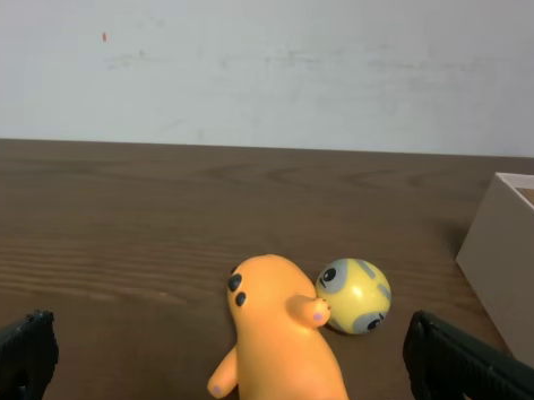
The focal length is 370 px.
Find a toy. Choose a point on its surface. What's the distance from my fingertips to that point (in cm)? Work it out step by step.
Where the fingertips would meet: at (221, 333), depth ≈ 9.5 cm
Toy: at (352, 285), depth ≈ 28.0 cm
Ahead = object depth - fingertip depth = 28.0 - 9.5 = 18.5 cm
Right of the fingertips ≈ 9.8 cm
Down from the fingertips ≈ 2.9 cm
Straight-line distance = √(ahead² + right² + down²) = √(18.5² + 9.8² + 2.9²) = 21.1 cm
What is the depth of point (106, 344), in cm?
28.2
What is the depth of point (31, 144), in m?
0.597
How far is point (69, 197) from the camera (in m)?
0.461
